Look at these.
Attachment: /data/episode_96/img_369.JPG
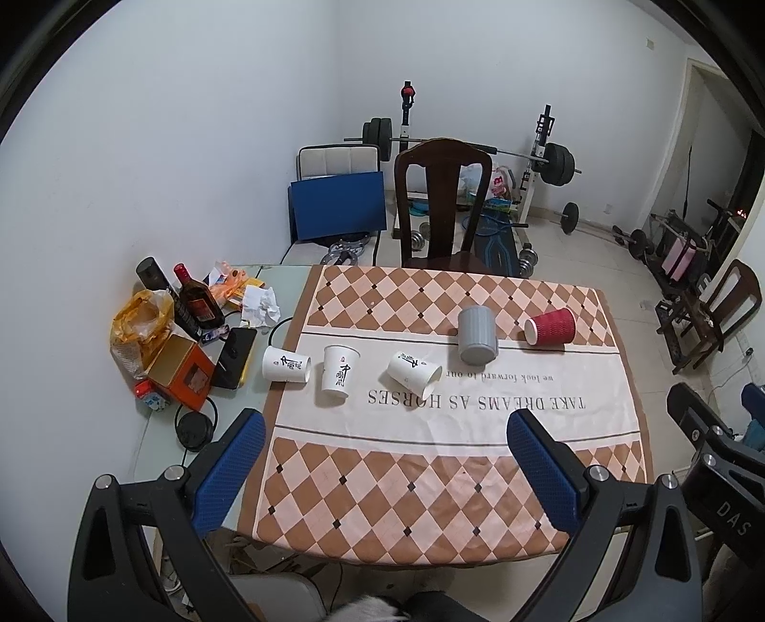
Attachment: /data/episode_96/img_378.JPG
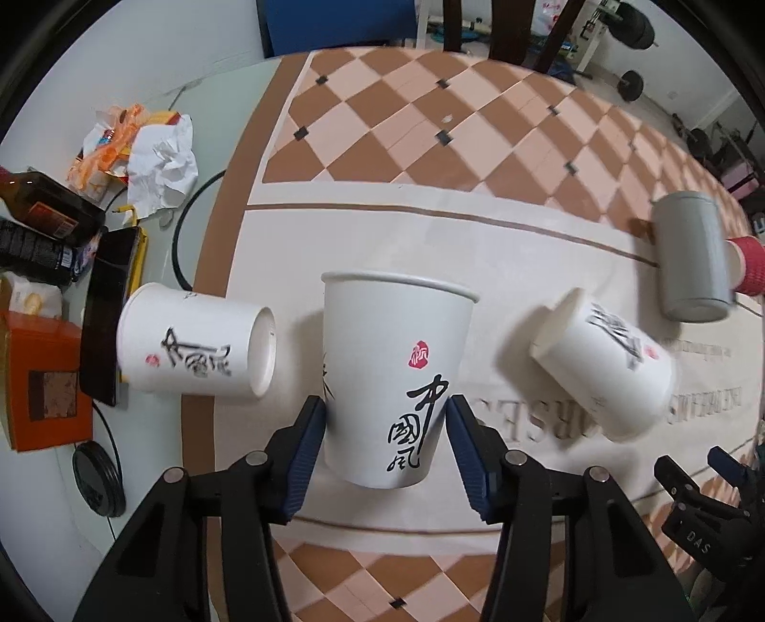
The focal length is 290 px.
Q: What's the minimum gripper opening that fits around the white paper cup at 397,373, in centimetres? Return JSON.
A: {"estimate_cm": 5.3}
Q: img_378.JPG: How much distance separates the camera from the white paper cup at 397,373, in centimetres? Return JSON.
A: {"estimate_cm": 10.2}
